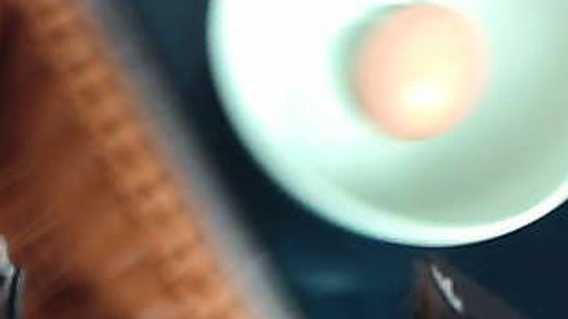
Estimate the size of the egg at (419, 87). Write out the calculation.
True size ~ 5.6 cm
Opposite edges: (419, 4), (419, 139)
Size in the image = 139 - 4 = 135 px
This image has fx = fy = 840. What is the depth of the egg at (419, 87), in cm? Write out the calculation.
Distance = focal length * true size / size in the image = 840 * 5.6 / 135 = 34.8 cm
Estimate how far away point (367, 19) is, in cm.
34.7
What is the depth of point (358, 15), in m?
0.346
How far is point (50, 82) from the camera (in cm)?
27.0
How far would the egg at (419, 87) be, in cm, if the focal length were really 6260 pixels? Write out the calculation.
Distance = focal length * true size / size in the image = 6260 * 5.6 / 135 = 259.7 cm
